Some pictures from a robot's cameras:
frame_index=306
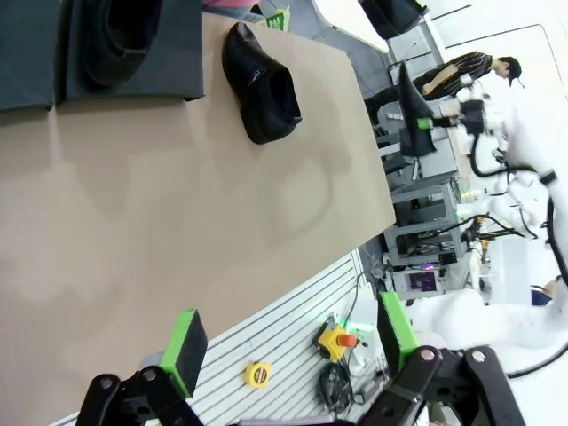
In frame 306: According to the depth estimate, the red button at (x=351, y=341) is 80 cm from the camera.
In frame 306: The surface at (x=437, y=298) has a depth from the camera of 84 cm.
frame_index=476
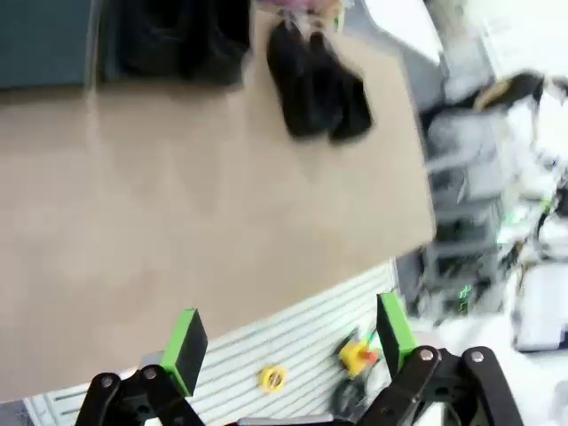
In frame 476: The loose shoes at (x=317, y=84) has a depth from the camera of 55 cm.
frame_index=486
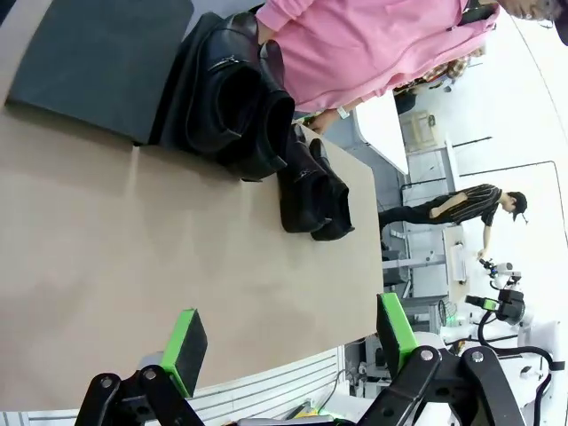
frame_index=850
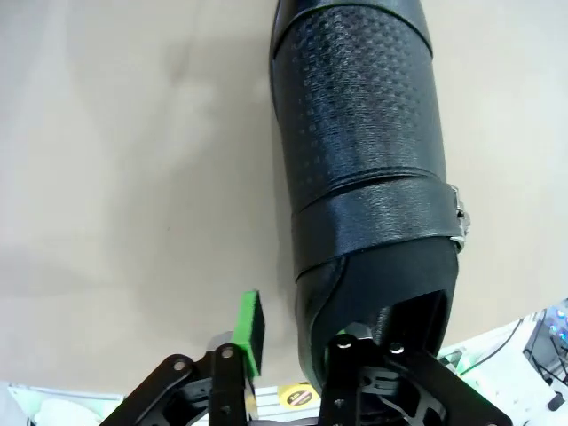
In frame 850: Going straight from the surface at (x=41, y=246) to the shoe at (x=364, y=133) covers 20 cm.
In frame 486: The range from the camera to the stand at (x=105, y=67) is 34 cm.
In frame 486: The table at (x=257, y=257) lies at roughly 64 cm from the camera.
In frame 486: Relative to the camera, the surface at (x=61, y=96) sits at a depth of 30 cm.
